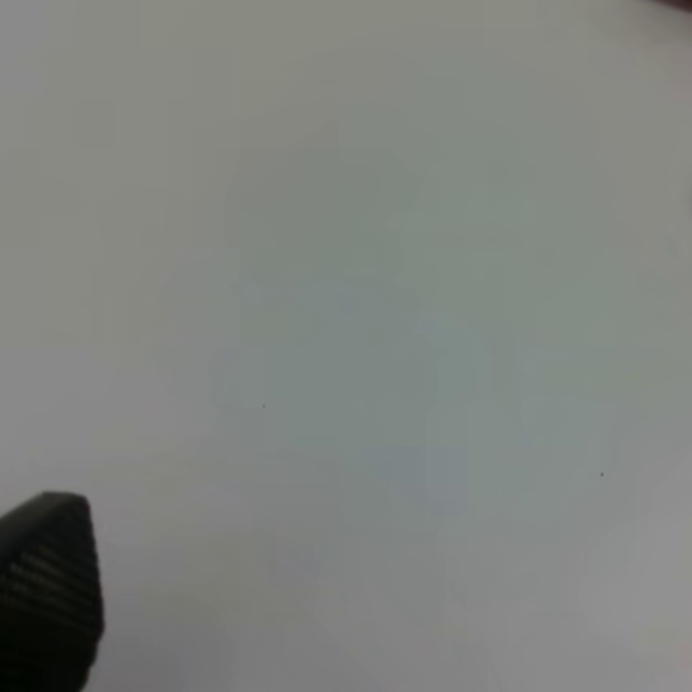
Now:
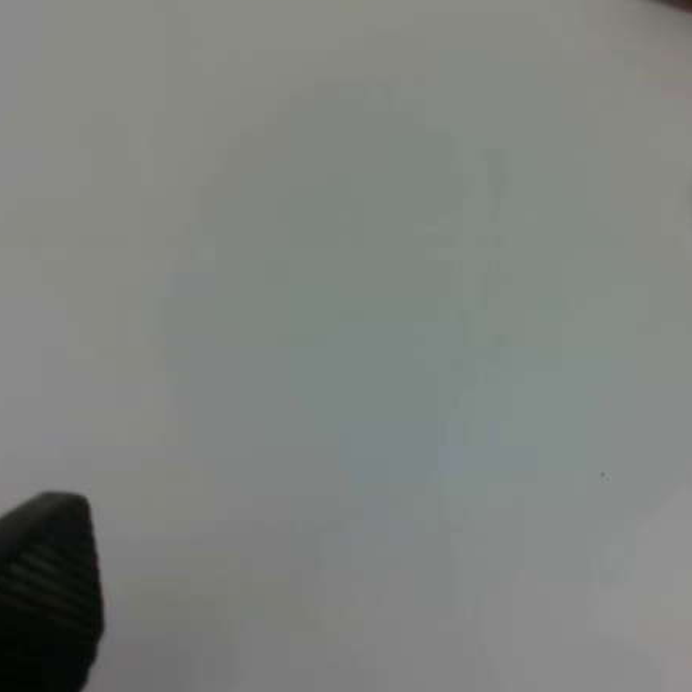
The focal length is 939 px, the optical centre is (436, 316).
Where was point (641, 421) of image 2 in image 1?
[640, 423]
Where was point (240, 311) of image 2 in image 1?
[240, 313]
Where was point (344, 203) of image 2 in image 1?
[344, 205]
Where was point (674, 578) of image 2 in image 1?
[672, 579]
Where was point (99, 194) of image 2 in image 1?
[100, 196]
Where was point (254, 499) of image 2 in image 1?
[253, 500]
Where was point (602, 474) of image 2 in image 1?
[601, 475]
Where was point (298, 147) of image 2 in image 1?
[298, 149]
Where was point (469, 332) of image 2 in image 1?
[469, 333]
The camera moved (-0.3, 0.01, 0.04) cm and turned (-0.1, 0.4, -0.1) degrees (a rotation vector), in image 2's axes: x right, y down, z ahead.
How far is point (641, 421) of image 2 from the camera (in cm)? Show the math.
Same point in image 1: (640, 423)
Lens distortion: small
With the camera's turn undone = (640, 423) rotated by (0.1, -0.4, 0.1) degrees = (633, 422)
Shift in x = 633 - 641 = -8 px, too small to triangulate
Depth by eye ≈ 37.1 cm
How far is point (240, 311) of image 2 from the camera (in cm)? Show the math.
Same point in image 1: (240, 313)
Lens distortion: small
With the camera's turn undone = (240, 313) rotated by (0.1, -0.4, 0.1) degrees = (233, 311)
Shift in x = 233 - 240 = -7 px, too small to triangulate
Depth by eye ≈ 40.0 cm
